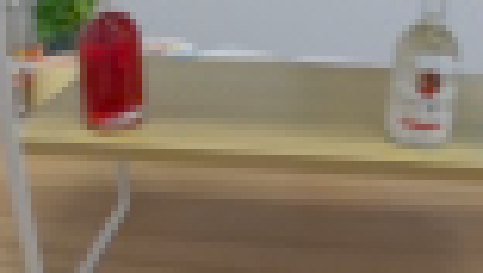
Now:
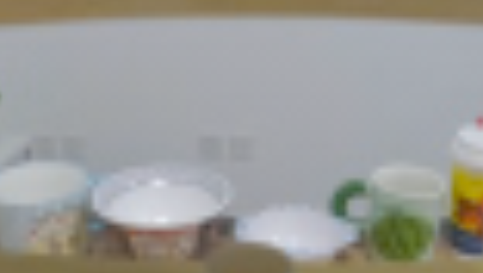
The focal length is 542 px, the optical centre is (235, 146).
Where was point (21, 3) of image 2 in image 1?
out of view
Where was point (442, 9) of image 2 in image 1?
out of view
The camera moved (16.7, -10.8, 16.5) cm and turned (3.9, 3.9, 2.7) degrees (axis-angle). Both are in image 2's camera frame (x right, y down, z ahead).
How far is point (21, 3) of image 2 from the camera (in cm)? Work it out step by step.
In image 1: out of view, so can't triangulate
Depth by eye: about 6.7 cm
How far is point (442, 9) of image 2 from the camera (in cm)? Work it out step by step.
In image 1: out of view, so can't triangulate
Depth by eye: about 6.6 cm
